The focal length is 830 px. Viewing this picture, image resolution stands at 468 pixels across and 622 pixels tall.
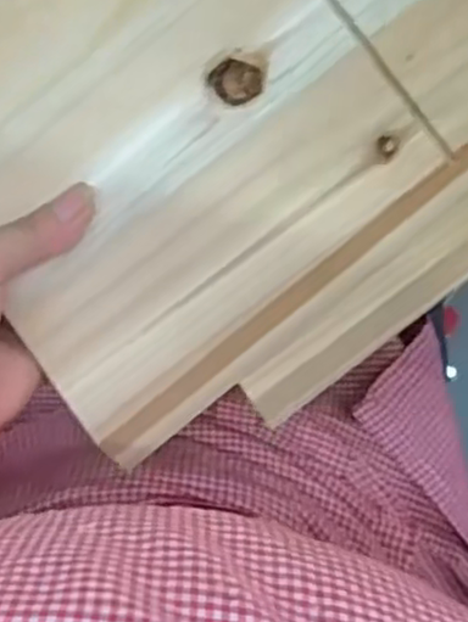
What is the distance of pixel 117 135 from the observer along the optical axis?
377mm

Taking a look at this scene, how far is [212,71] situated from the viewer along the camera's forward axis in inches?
14.79

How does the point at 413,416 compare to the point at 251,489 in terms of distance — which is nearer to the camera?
the point at 251,489

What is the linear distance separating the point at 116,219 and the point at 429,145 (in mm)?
143

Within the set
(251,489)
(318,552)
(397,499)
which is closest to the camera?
(318,552)

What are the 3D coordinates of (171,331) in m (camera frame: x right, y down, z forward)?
(-0.029, 0.009, 0.376)

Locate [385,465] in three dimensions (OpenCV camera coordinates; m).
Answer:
(0.087, 0.090, 0.489)

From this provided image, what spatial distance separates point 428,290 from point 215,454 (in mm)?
141

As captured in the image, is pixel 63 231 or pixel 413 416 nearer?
pixel 63 231

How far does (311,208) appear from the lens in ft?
1.239

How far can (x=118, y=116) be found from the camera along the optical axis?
377mm

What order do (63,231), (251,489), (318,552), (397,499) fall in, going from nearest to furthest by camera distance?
(318,552) → (63,231) → (251,489) → (397,499)

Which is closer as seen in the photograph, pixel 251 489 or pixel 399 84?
pixel 399 84

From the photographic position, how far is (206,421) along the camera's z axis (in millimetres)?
487

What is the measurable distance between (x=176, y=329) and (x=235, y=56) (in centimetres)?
12.5

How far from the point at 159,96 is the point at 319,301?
0.388ft

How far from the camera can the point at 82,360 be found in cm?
37.3

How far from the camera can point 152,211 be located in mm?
375

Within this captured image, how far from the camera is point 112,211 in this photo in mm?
374

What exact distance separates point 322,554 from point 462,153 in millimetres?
203

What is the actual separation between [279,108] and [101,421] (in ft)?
0.529

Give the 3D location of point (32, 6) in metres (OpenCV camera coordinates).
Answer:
(-0.092, -0.139, 0.377)

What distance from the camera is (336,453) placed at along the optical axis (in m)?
0.494
